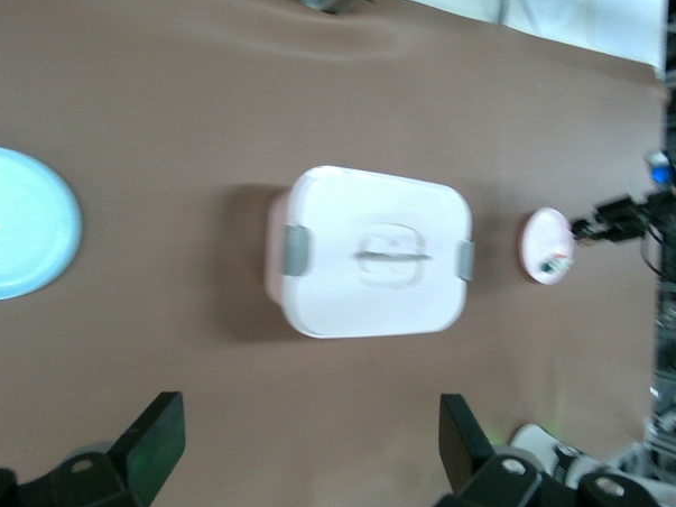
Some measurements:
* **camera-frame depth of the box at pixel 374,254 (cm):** 64
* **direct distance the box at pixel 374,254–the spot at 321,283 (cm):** 10
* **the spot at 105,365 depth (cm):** 61
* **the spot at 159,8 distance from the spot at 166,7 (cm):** 1
